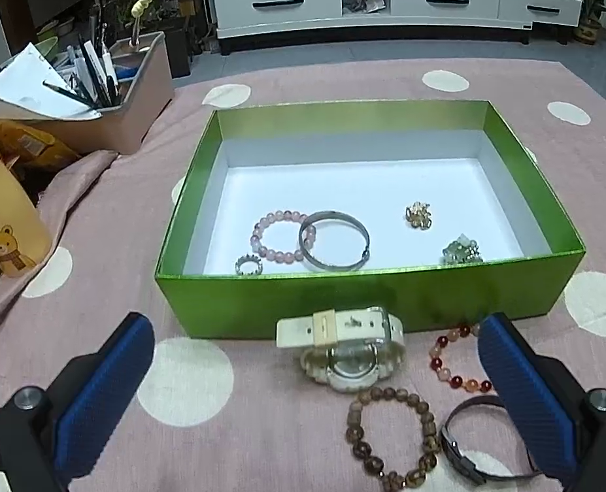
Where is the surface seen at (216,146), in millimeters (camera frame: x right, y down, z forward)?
(-83, -94, 369)

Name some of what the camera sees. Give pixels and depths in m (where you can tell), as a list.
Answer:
- green charm (461, 252): 0.299 m
- red bead bracelet (451, 368)
- silver bangle (333, 238)
- black watch (477, 447): 0.212 m
- small ring (250, 267)
- brown bead bracelet (389, 430)

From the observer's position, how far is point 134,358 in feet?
0.325

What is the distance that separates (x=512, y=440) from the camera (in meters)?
0.210

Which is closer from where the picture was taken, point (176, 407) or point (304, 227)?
point (176, 407)

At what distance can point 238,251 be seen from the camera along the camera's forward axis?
0.335 metres

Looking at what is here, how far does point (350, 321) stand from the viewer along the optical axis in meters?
0.223

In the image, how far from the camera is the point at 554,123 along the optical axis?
17.60 inches

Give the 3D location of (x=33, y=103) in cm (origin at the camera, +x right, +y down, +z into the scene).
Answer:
(-28.2, -13.8, 32.8)

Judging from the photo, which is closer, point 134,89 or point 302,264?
point 302,264

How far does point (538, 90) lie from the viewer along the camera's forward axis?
51.0cm

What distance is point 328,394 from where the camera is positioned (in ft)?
0.820

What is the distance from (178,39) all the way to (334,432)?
1743 millimetres

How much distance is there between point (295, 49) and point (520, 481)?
6.290 ft

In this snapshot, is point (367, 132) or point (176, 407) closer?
point (176, 407)

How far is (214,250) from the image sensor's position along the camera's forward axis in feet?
1.106

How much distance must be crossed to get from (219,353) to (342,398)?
9.1 centimetres

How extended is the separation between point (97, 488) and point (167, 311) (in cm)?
15.0
